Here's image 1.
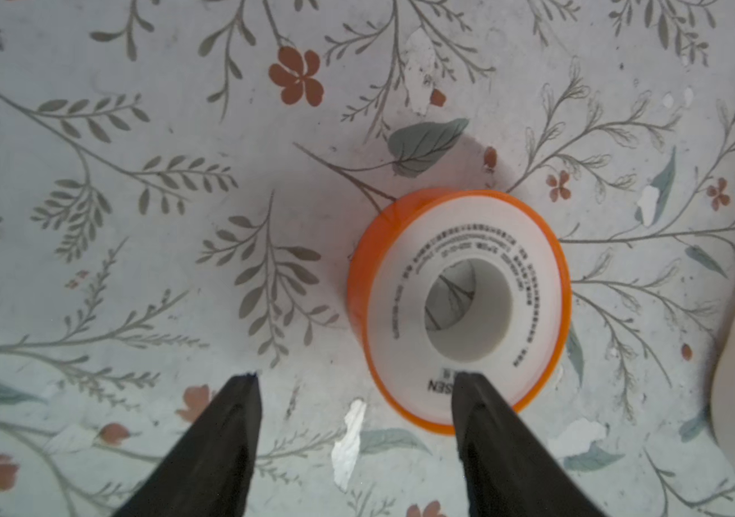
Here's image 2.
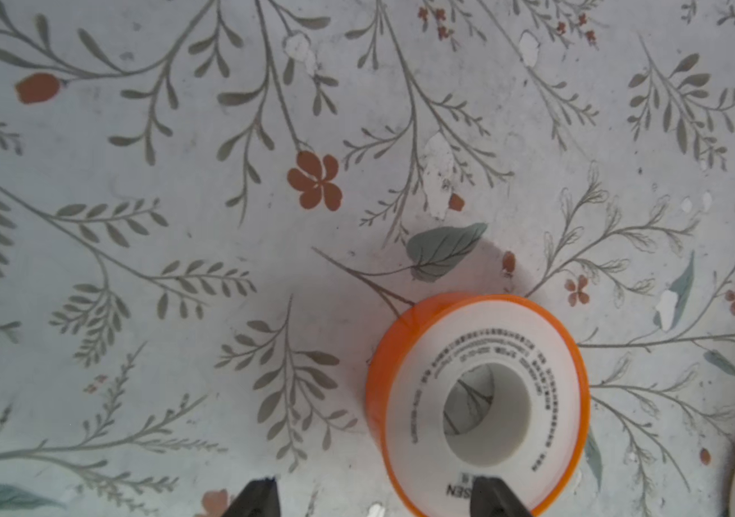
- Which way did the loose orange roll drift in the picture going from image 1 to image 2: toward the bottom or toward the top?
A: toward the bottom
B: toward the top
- A
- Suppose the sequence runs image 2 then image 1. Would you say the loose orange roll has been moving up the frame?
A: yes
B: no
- A
